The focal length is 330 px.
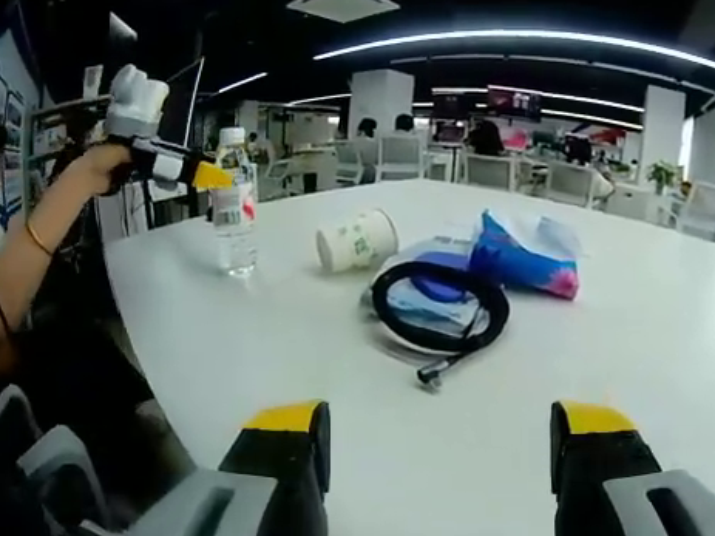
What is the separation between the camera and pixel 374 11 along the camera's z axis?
9.063ft

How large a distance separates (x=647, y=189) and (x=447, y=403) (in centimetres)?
268.8

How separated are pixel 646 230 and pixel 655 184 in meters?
1.865

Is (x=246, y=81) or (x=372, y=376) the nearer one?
(x=372, y=376)

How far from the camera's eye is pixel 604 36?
2.184 meters

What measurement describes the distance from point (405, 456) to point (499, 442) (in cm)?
5.8

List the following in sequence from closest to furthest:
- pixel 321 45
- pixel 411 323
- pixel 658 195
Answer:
pixel 411 323 → pixel 658 195 → pixel 321 45

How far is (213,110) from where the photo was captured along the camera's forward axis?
4.726 m

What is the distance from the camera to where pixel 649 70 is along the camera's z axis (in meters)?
2.381

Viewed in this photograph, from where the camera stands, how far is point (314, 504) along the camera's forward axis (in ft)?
0.240

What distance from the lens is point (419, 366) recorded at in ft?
0.798

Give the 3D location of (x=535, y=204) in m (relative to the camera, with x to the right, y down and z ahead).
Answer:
(0.535, -0.196, 0.875)

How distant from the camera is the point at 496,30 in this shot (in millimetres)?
2832

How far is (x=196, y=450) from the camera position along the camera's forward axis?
167mm

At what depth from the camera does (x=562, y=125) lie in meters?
4.018

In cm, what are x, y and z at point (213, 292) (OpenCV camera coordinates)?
(-18.2, 3.1, 38.1)

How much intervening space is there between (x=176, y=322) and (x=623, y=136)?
221.47 inches

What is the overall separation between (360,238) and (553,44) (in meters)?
4.548

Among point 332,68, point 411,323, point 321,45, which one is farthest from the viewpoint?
point 332,68

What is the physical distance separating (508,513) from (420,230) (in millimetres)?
528

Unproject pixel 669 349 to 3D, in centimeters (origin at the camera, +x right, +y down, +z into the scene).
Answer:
(29.5, 8.6, 20.0)

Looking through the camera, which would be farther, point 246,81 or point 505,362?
point 246,81

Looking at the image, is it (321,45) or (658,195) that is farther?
(321,45)
